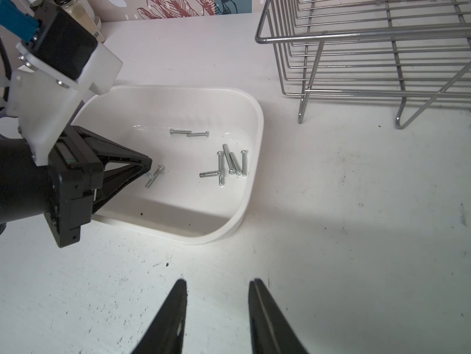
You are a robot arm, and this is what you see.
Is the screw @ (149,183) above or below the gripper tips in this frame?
above

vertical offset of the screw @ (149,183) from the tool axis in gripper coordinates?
down by 4.2 centimeters

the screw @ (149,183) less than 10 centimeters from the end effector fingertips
no

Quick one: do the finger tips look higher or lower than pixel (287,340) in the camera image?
higher

